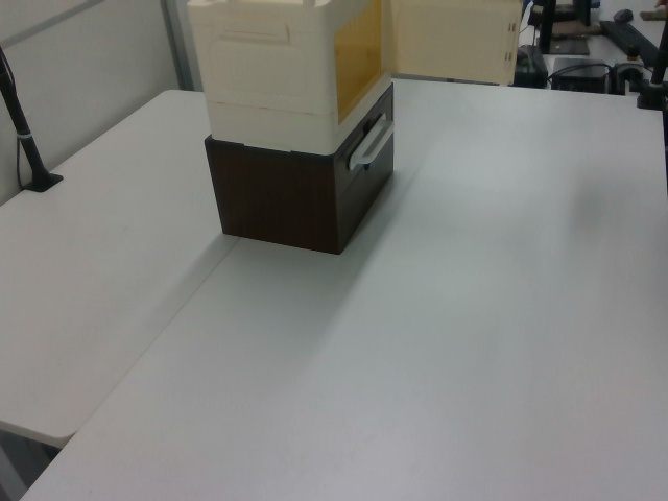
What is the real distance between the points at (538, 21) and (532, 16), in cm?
1.6
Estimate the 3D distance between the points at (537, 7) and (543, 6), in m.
0.01
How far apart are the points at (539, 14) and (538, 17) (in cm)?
0.5
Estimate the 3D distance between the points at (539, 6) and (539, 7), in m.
0.002
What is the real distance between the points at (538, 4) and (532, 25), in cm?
4.0
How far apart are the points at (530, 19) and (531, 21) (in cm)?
0.4
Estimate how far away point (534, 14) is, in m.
1.13
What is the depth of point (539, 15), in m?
1.13
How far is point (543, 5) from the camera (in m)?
1.12
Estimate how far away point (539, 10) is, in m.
1.12
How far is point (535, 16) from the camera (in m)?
1.13
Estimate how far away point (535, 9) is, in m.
1.13
